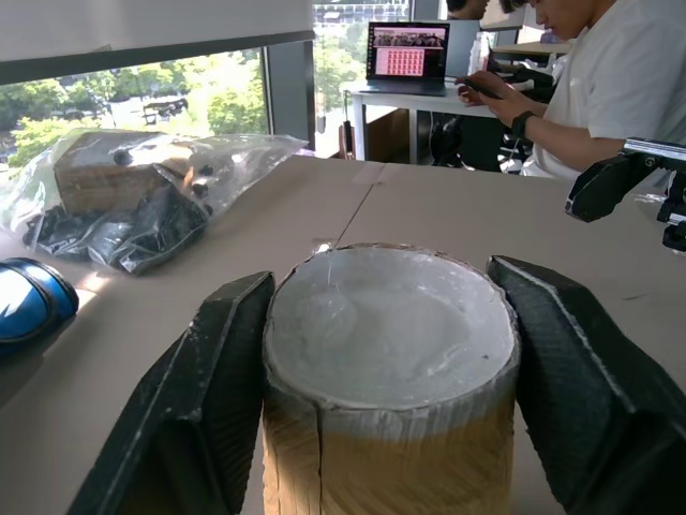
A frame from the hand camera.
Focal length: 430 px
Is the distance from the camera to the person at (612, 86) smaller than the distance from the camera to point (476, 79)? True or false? true
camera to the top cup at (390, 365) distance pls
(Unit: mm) 77 millimetres
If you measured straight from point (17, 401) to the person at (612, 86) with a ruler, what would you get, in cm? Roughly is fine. 97 centimetres
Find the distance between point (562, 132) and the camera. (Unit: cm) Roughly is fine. 84 centimetres
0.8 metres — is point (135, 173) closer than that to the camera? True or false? true
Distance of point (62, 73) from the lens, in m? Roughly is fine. 0.62 metres
